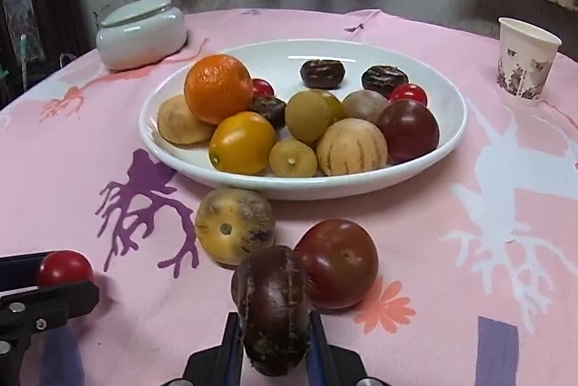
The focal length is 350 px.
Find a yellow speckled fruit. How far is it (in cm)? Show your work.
Position in the image: (233, 226)
Edges: (200, 244), (268, 201)
Span in the image = √((268 - 200)² + (244 - 201)²) = 80 px
Physical span ≈ 4.0 cm
Distance from the camera = focal length · physical span / span in the image = 350 · 4.0 / 80 = 17.5 cm
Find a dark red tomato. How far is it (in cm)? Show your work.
Position in the image: (339, 263)
Edges: (325, 220), (353, 305)
Span in the image = √((353 - 325)² + (305 - 220)²) = 89 px
Physical span ≈ 3.9 cm
Distance from the camera = focal length · physical span / span in the image = 350 · 3.9 / 89 = 15.3 cm
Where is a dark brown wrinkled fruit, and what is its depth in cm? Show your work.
Position in the image: (272, 310)
Edges: (240, 319), (310, 303)
Span in the image = √((310 - 240)² + (319 - 303)²) = 72 px
Physical span ≈ 2.4 cm
Distance from the camera = focal length · physical span / span in the image = 350 · 2.4 / 72 = 11.7 cm
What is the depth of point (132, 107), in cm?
31.6
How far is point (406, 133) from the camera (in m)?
0.19
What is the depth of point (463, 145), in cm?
23.3
